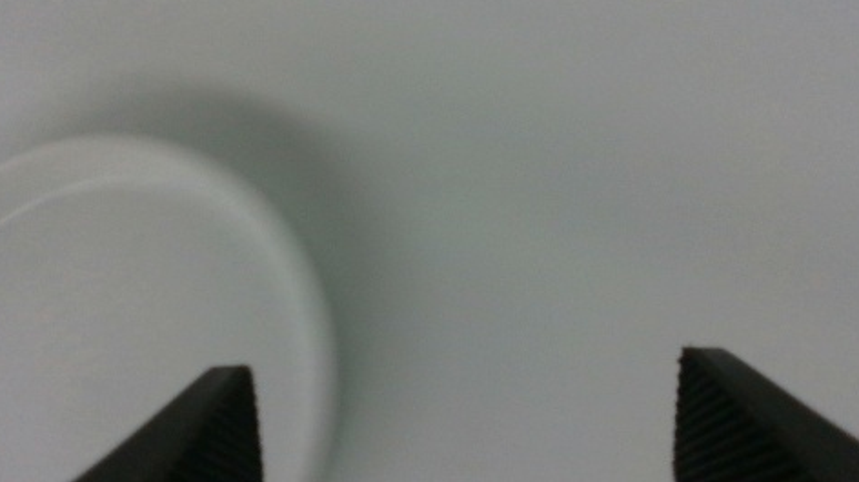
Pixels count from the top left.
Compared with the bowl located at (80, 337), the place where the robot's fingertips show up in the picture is lower.
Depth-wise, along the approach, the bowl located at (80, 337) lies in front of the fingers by 18.0cm.
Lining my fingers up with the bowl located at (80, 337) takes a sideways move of 14.4cm to the left.
